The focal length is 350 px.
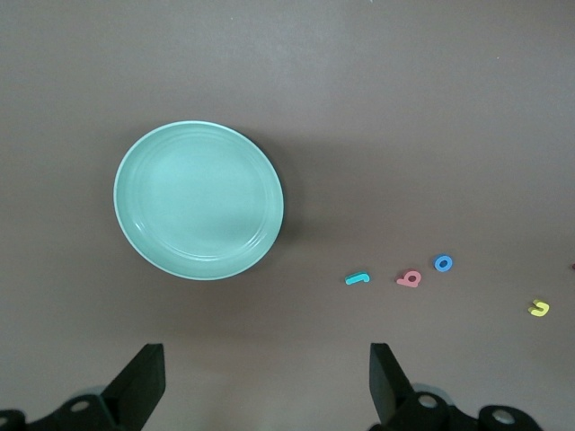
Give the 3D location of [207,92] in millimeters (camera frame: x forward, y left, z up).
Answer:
(392, 93, 143)

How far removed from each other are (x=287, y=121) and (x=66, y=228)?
1.015ft

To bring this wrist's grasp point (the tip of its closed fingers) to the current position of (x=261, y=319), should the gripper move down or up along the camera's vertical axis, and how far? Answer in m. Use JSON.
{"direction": "down", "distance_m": 0.082}

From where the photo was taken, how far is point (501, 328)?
1.747ft

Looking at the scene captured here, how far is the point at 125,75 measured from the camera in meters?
0.38

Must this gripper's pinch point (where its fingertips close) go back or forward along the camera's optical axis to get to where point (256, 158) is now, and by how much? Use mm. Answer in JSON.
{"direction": "forward", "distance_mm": 244}

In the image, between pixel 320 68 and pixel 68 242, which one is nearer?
pixel 320 68

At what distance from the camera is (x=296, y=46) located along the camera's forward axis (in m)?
0.38

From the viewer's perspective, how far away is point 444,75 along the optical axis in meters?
0.40

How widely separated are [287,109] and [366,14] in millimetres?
130

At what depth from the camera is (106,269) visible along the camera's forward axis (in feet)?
1.51

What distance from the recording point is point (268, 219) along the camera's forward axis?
1.434ft

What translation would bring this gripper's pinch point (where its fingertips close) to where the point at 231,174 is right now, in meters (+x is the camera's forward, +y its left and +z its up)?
(0.258, 0.061, 0.117)

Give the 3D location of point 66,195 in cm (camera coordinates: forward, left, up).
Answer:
(42.3, 27.5, 3.0)

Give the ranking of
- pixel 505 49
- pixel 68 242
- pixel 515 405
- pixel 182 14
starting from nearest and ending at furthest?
1. pixel 182 14
2. pixel 505 49
3. pixel 68 242
4. pixel 515 405

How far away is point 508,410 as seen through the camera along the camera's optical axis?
0.10m

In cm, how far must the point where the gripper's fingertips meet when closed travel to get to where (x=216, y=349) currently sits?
39.0

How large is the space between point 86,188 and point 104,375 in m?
0.30

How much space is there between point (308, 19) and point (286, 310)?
1.209 ft

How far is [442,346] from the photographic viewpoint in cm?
53.8

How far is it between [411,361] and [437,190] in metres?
0.28

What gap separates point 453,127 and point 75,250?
1.648ft

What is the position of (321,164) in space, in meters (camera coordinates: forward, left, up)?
(0.428, -0.038, 0.067)

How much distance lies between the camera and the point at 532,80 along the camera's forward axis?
1.329 feet

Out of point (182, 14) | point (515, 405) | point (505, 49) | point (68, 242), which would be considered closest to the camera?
point (182, 14)

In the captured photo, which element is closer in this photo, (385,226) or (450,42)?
(450,42)
